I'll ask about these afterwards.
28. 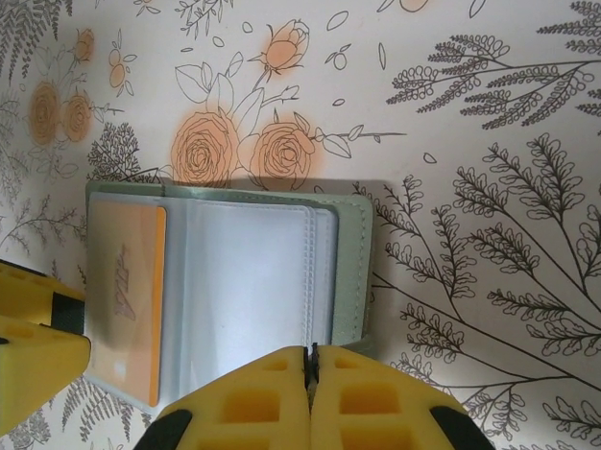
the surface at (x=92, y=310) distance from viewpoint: 18.8 centimeters
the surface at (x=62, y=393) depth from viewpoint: 22.6 centimeters
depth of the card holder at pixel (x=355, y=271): 11.6 centimeters
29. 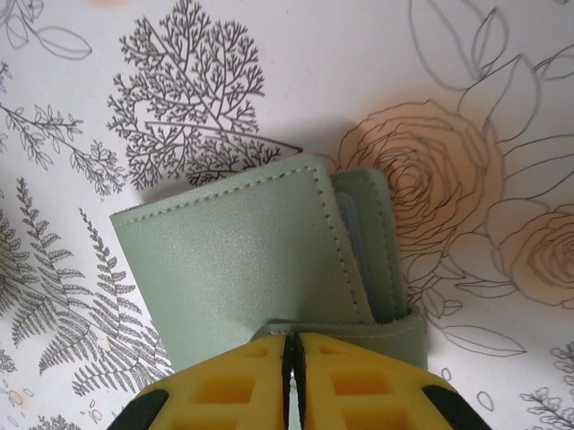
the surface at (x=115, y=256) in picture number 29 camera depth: 12.9 centimeters
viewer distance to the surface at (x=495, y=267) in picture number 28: 9.9 centimeters
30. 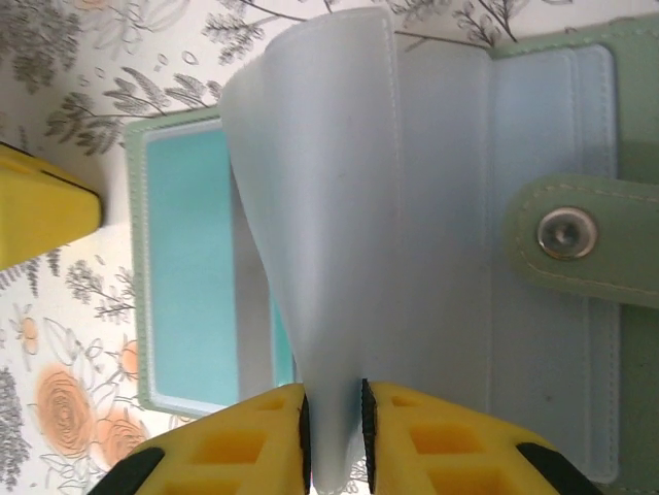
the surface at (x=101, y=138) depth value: 16.1 centimeters
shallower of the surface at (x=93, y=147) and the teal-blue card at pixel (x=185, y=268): the teal-blue card at pixel (x=185, y=268)
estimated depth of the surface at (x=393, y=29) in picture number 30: 10.9 centimeters
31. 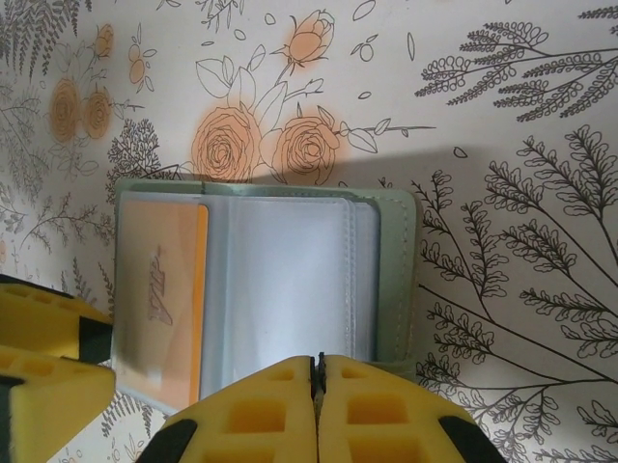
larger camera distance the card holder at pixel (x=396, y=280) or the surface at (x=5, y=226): the surface at (x=5, y=226)
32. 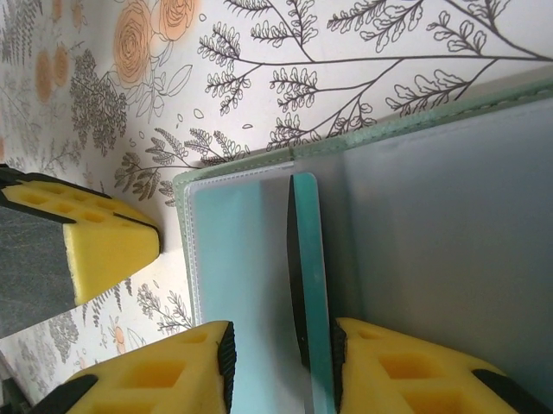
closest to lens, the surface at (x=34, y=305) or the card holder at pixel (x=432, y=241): the card holder at pixel (x=432, y=241)
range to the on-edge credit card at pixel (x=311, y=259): 9.4 centimeters
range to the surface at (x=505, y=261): 7.1 centimeters
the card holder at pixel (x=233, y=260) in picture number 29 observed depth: 9.4 centimeters
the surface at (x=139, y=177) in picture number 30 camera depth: 15.2 centimeters
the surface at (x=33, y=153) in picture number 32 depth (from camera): 29.6 centimeters
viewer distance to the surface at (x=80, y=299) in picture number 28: 20.0 centimeters
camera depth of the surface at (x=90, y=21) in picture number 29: 10.2 centimeters
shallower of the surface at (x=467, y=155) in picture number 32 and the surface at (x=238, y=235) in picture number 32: the surface at (x=467, y=155) in picture number 32
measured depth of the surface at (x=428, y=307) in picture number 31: 11.1 centimeters
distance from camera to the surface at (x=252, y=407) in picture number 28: 7.2 centimeters
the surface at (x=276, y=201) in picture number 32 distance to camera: 11.1 centimeters
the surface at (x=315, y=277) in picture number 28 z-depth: 11.9 centimeters
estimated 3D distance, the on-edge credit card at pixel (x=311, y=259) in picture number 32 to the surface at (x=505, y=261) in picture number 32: 4.6 centimeters
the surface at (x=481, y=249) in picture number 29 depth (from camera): 8.8 centimeters
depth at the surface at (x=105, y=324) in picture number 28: 18.1 centimeters
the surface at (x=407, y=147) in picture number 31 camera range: 11.3 centimeters
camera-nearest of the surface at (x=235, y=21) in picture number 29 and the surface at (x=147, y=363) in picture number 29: the surface at (x=235, y=21) in picture number 29
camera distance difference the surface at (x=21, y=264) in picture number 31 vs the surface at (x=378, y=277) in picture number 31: 15.9 centimeters
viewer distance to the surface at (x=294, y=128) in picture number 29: 9.3 centimeters
